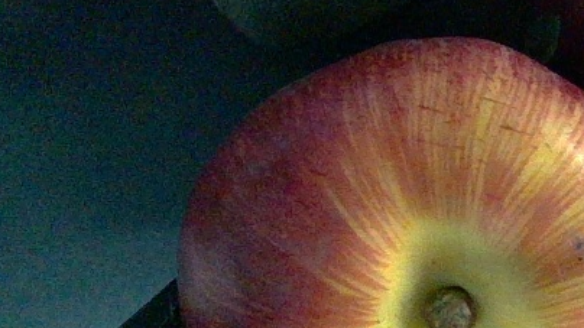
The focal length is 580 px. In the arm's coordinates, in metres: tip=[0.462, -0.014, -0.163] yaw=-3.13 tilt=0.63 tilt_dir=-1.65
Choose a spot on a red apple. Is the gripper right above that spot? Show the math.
Red apple: at (437, 283)
Spot straight below the gripper: (424, 289)
Offset right in the picture ~ -0.003 m
Offset up in the picture ~ 0.005 m
Picture right, in the arm's axes = (cos(yaw), sin(yaw)) = (cos(-3.13), sin(-3.13)) = (-1.000, -0.012)
Picture up, in the arm's axes = (-sin(yaw), cos(yaw)) = (0.012, -1.000)
Move = offset right * picture right + offset up * picture up = -0.003 * (-1.000, -0.012) + 0.005 * (0.012, -1.000) = (0.003, -0.005) m
Goal = tip + move = (0.462, -0.014) + (0.003, -0.005) = (0.465, -0.019) m
Distance to move = sqrt(0.003**2 + (-0.005)**2) = 0.006 m
Lined up (within 0.02 m)? 0.006 < 0.02, so yes
